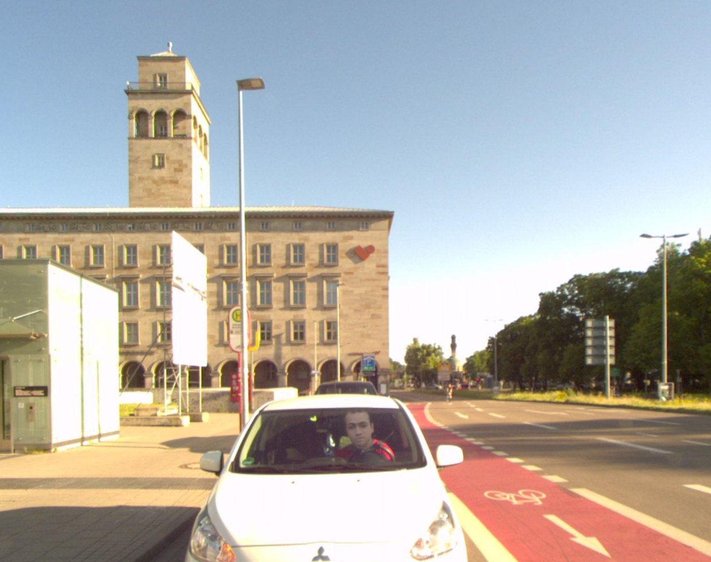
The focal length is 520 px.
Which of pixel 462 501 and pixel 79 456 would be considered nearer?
pixel 462 501

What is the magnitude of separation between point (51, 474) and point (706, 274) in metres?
62.5

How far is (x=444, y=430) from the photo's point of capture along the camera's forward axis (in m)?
16.9

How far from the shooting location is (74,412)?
12080 millimetres

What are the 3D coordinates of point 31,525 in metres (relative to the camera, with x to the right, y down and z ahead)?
(-3.82, 2.84, 5.72)

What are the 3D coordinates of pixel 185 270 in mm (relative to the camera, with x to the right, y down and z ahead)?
(-6319, -258, 19966)

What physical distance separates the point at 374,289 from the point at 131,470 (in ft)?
158

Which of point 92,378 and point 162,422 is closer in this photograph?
point 92,378

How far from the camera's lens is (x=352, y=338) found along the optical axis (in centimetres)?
5603

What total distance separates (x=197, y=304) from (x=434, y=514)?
19.5 meters

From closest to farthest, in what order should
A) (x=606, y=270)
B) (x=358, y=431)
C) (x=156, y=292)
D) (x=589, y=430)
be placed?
(x=358, y=431) → (x=589, y=430) → (x=156, y=292) → (x=606, y=270)

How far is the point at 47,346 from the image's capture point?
11.4m

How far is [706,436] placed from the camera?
12963 mm

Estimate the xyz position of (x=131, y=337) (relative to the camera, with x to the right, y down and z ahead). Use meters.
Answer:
(-24.21, 6.35, 56.72)

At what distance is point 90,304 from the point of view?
1335cm

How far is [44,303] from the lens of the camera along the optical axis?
11.5 meters

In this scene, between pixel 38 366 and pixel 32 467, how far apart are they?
2.43 m

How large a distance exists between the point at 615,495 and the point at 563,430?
9417 mm

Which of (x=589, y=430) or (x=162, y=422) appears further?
(x=162, y=422)

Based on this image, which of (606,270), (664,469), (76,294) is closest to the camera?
(664,469)

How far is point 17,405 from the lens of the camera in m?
11.1

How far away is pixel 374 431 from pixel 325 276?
2103 inches

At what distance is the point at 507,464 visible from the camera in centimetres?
979
